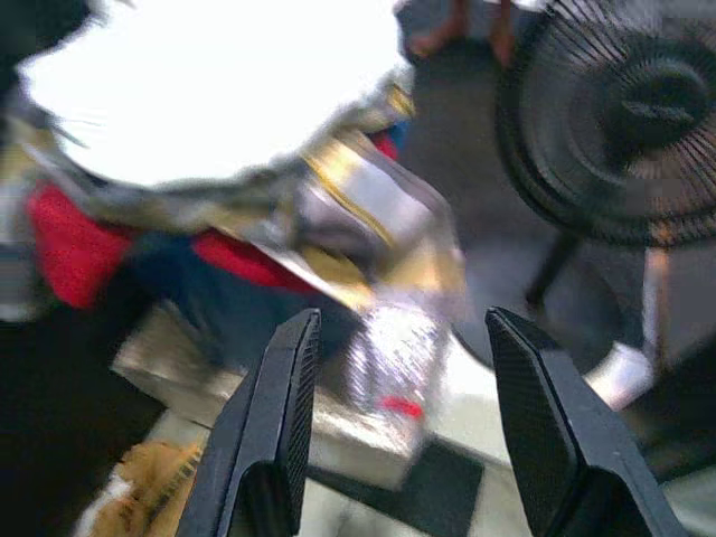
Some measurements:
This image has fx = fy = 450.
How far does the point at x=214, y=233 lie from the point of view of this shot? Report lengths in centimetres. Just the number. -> 31.7
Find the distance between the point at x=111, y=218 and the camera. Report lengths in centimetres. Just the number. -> 28.8
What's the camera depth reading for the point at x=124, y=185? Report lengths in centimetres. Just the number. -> 27.0
